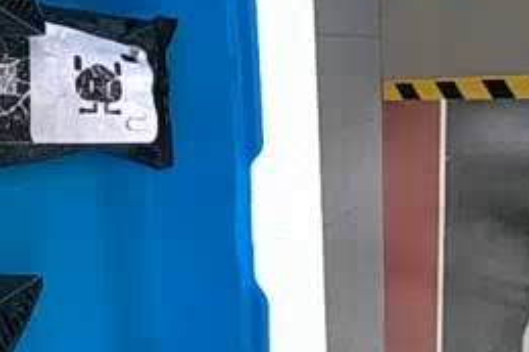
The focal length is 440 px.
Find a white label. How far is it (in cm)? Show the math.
Pixel: (92, 72)
Endpoints: (31, 83), (152, 83)
Apparent span = 152 − 31 = 121 px
Actual span ≈ 6.1 cm
Distance = focal length × actual span ÷ apparent span = 440 × 6.1 ÷ 121 = 22.2 cm
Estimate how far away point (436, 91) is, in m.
2.020
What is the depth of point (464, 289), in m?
3.421
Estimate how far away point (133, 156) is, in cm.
25.0
